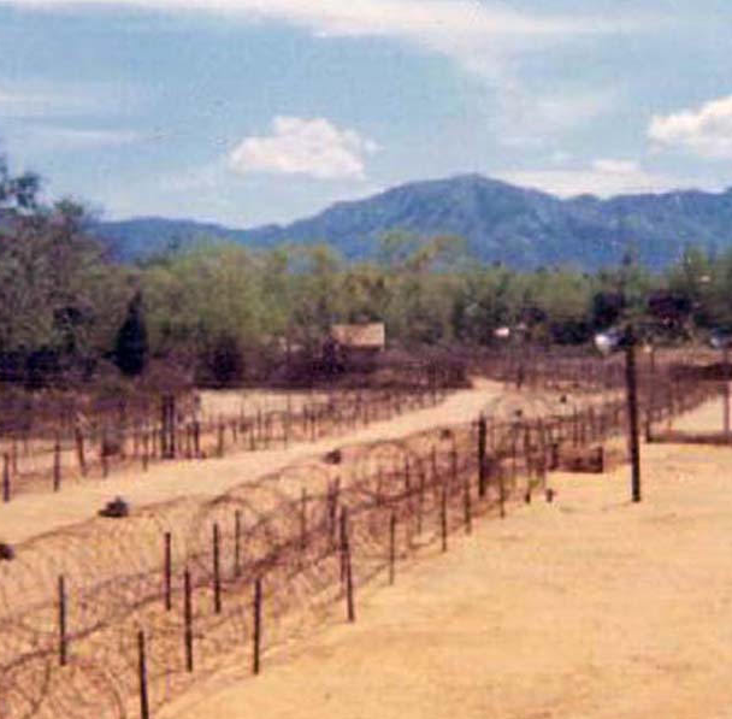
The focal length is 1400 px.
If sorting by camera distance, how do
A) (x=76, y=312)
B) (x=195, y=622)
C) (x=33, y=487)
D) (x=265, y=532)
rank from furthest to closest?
(x=76, y=312), (x=33, y=487), (x=265, y=532), (x=195, y=622)

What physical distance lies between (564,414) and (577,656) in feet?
138

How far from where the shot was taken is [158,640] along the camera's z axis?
1943 cm

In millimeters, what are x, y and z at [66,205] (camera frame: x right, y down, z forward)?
(-16036, -8262, 74633)

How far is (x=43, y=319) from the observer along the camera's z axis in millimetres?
65708

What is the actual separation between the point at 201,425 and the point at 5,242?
60.0ft

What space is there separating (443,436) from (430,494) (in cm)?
1493

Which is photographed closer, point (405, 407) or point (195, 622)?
point (195, 622)

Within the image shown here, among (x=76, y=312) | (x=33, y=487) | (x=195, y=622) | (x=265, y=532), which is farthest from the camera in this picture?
(x=76, y=312)

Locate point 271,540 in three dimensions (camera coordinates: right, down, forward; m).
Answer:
(-1.71, 3.28, 25.26)

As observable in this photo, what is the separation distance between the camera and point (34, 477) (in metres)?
39.3

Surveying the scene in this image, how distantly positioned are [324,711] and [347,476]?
2155 cm

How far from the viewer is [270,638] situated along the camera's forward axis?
19968 millimetres

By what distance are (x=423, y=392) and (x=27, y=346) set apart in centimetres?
2196

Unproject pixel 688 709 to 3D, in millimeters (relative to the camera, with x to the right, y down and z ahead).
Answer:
(3749, 4083, 16368)

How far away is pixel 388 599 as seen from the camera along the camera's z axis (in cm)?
2235

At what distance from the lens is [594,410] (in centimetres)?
6016

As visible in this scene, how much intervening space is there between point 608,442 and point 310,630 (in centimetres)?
3039

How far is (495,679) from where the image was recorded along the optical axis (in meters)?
17.8

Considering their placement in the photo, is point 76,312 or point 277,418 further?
point 76,312

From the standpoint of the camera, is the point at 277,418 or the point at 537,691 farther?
the point at 277,418

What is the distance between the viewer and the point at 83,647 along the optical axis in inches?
727

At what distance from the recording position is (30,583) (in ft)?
76.9
